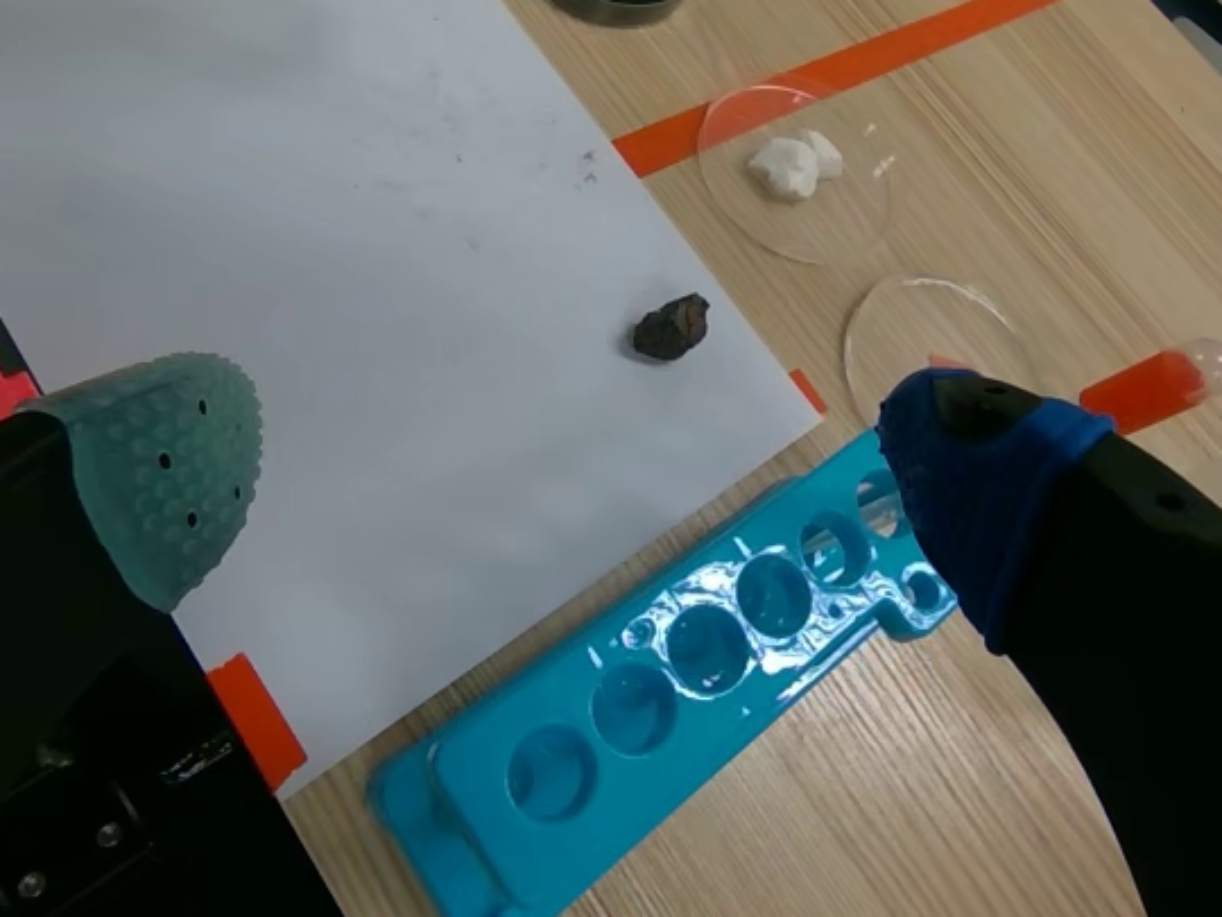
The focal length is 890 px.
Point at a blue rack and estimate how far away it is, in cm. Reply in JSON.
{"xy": [689, 678], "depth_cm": 25.8}
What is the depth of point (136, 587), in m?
0.094
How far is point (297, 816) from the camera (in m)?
0.229
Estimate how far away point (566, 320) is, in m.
0.316
